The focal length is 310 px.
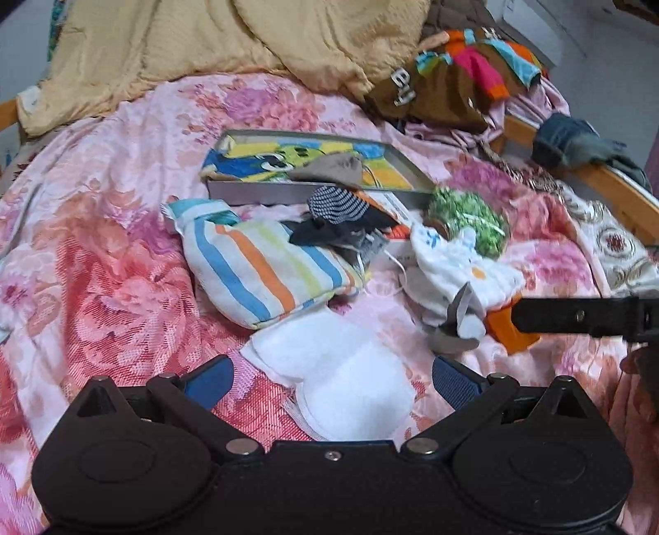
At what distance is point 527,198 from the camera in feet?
1.510

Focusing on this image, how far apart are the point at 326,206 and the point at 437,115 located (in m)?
0.522

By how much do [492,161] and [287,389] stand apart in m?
0.613

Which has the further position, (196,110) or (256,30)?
(256,30)

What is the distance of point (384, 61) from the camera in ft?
2.220

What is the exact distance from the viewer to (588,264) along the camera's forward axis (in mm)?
367

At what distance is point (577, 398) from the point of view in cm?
6.6

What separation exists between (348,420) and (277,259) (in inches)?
4.75

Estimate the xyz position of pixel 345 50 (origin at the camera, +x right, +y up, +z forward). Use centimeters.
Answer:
(3.5, 71.3, 74.3)

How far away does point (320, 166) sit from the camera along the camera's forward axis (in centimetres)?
40.1

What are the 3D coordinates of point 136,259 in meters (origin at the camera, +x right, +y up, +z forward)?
(-0.156, 0.019, 0.207)

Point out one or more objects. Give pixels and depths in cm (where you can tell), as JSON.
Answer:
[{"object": "floral bedspread", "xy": [103, 255]}, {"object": "white folded cloth", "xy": [342, 379], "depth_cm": 18.0}, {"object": "yellow quilt", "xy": [206, 45], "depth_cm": 55.2}, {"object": "striped cloth pouch", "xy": [255, 268], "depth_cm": 21.0}, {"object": "navy striped sock", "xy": [338, 206], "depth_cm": 28.9}, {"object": "shallow grey box", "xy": [264, 194], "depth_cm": 38.6}]

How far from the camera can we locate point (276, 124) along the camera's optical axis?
0.604 metres

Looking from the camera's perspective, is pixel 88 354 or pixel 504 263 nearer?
pixel 88 354

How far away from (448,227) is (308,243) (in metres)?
0.203

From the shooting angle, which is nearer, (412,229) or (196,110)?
(412,229)

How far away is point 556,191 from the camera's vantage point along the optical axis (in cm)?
44.5

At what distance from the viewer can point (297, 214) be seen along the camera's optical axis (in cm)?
38.4
